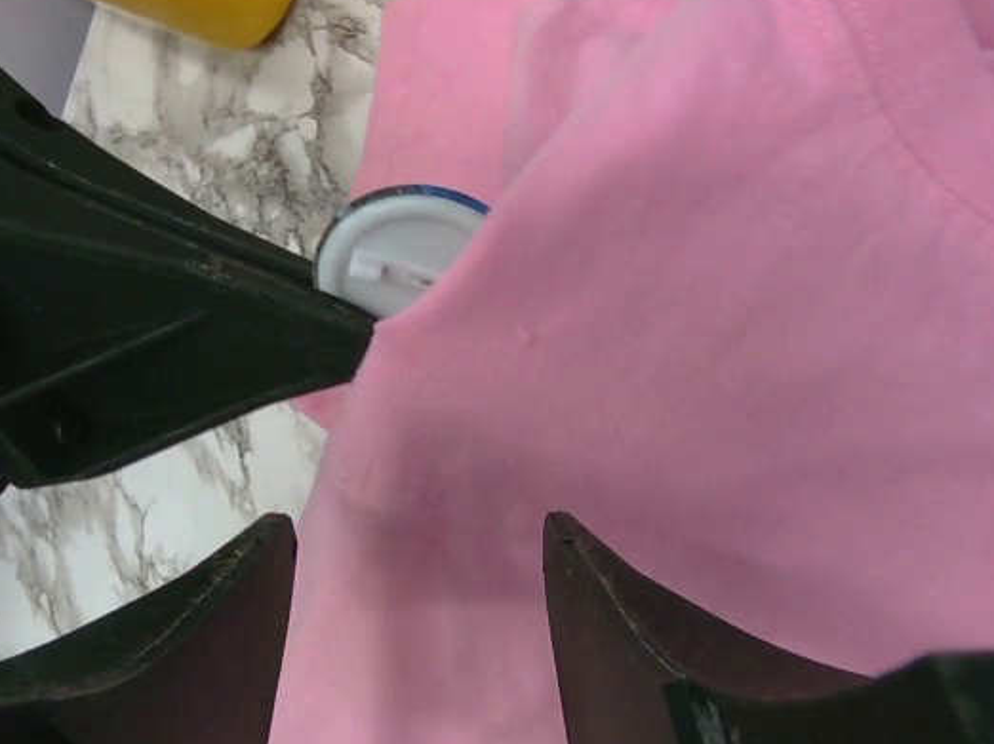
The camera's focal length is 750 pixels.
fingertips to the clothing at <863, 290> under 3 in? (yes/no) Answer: No
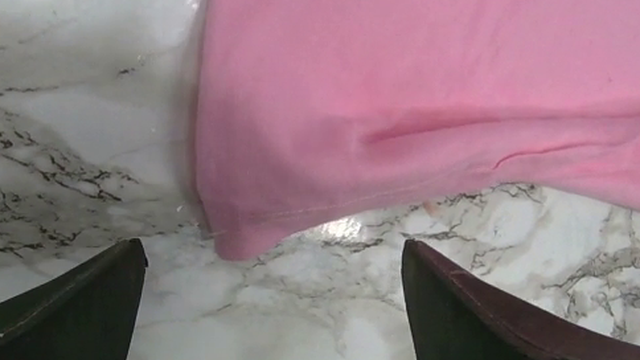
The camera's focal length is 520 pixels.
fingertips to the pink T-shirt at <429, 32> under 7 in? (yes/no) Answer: Yes
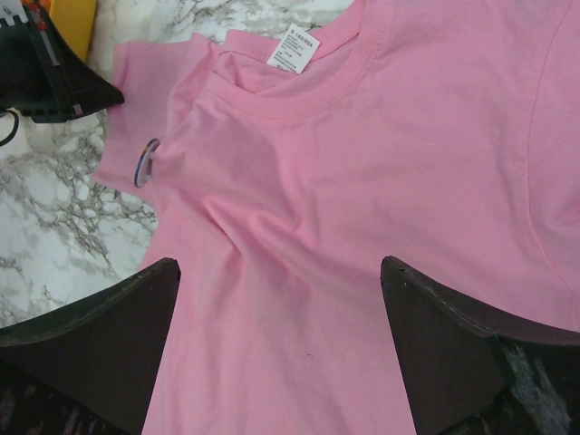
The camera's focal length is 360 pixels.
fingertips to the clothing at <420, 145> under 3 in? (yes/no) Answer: No
